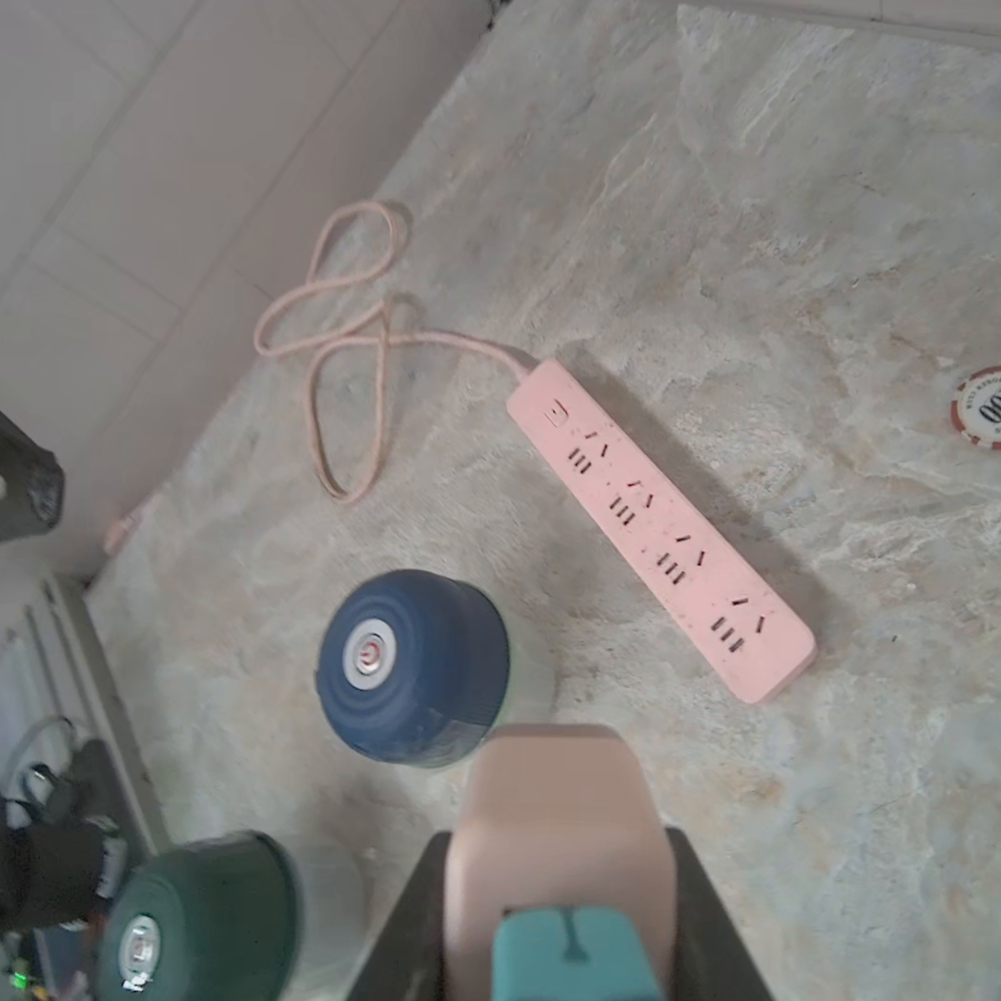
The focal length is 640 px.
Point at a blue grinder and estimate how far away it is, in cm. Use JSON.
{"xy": [413, 665], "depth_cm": 28.5}
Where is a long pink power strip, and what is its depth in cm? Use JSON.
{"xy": [660, 533], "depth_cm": 34.4}
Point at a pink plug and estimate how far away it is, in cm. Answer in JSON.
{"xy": [557, 799], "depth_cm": 8.2}
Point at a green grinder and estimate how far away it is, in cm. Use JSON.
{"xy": [198, 938], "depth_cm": 30.1}
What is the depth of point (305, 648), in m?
0.48
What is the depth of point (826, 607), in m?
0.32
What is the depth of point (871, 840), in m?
0.28
